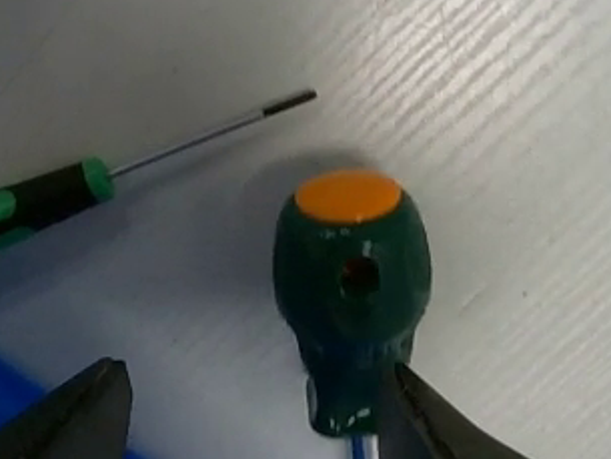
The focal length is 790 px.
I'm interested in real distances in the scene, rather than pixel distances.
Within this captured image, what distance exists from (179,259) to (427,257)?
2.35 inches

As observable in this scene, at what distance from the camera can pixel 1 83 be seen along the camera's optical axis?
170mm

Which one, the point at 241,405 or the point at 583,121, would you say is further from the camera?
the point at 241,405

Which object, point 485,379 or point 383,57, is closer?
point 383,57

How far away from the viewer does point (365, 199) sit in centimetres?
15.9

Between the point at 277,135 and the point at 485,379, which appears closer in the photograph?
the point at 277,135

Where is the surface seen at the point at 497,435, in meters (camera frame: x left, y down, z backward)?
(-0.051, 0.055, -0.207)

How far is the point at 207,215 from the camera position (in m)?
0.183

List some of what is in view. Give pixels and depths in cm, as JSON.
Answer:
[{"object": "stubby green screwdriver", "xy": [355, 281], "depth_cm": 15.8}]

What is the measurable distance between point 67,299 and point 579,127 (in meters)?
0.126

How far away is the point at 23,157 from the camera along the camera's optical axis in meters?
0.175

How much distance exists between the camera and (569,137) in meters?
0.181

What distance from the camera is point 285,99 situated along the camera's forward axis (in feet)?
0.570

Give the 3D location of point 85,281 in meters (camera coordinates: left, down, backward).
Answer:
(0.053, 0.013, -0.187)

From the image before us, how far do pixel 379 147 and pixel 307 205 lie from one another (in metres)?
0.027

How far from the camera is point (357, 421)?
0.579 feet

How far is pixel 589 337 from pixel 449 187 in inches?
2.19

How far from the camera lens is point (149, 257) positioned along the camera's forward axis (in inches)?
7.30
